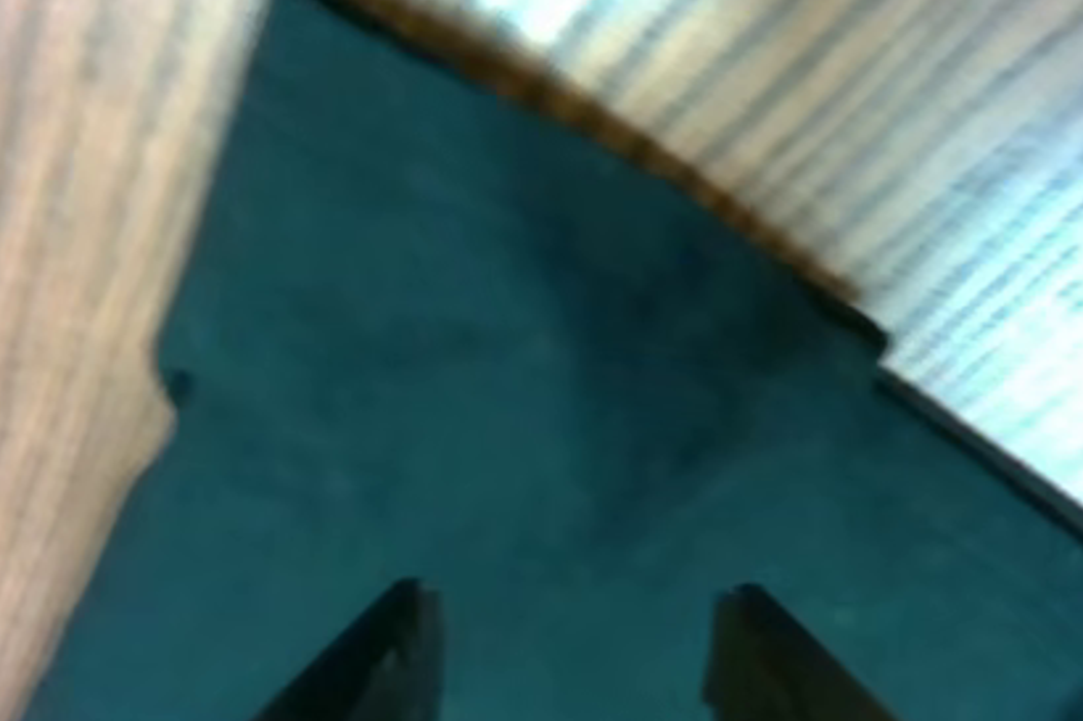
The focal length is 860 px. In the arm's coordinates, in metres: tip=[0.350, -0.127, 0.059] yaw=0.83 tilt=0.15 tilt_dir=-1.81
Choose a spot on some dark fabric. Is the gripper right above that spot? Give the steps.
Dark fabric: pixel (532, 400)
Going straight down, the gripper lands at: (623, 343)
Offset right in the picture ~ -0.016 m
Offset up in the picture ~ -0.013 m
Picture right, in the arm's axes = (cos(yaw), sin(yaw)) = (cos(0.83), sin(0.83)) = (0.675, 0.738)
Picture up, in the arm's axes = (-sin(yaw), cos(yaw)) = (-0.738, 0.675)
Move = offset right * picture right + offset up * picture up = -0.016 * (0.675, 0.738) + (-0.013) * (-0.738, 0.675) = (-0.001, -0.021) m
New position = tip + move = (0.350, -0.127) + (-0.001, -0.021) = (0.349, -0.148) m
Length of the move = sqrt((-0.001)**2 + (-0.021)**2) = 0.021 m
Lined up (within 0.02 m)? 0.021 >= 0.02, so no
